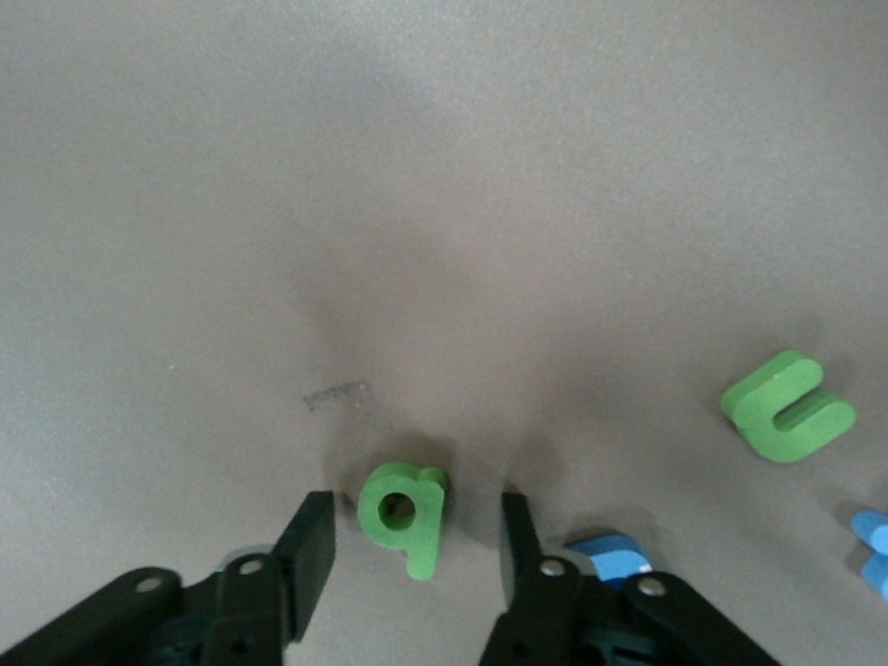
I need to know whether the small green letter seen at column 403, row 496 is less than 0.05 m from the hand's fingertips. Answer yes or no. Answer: yes
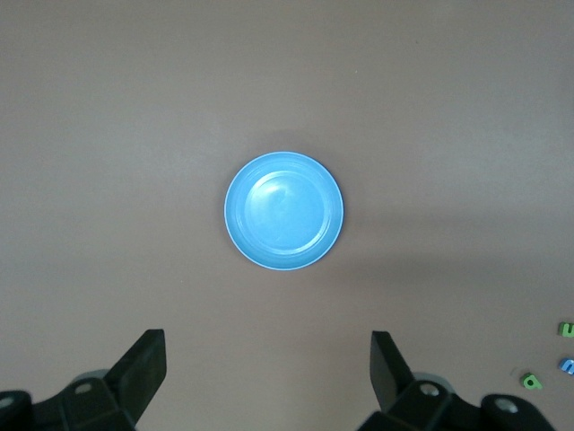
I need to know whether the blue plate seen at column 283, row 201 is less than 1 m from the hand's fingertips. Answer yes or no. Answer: yes
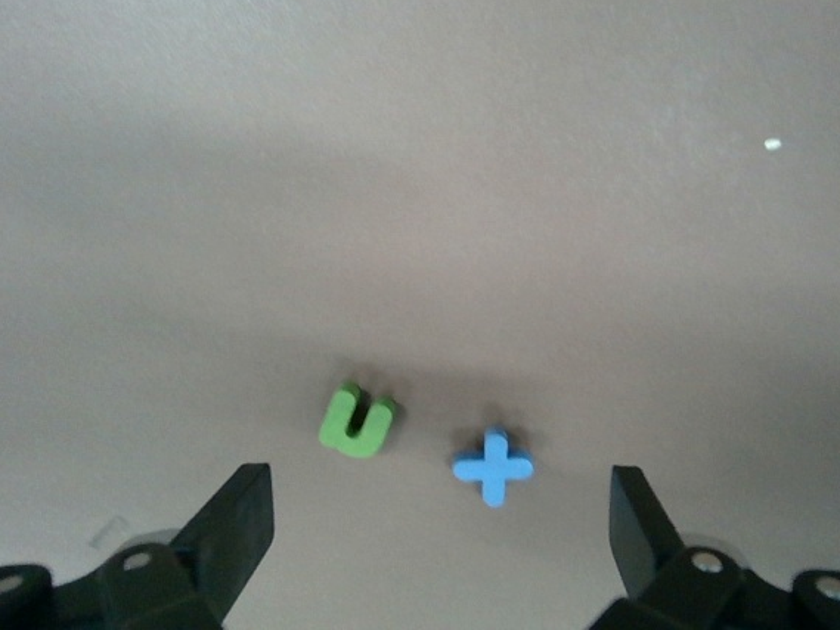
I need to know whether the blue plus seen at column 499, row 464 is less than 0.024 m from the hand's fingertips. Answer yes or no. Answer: no
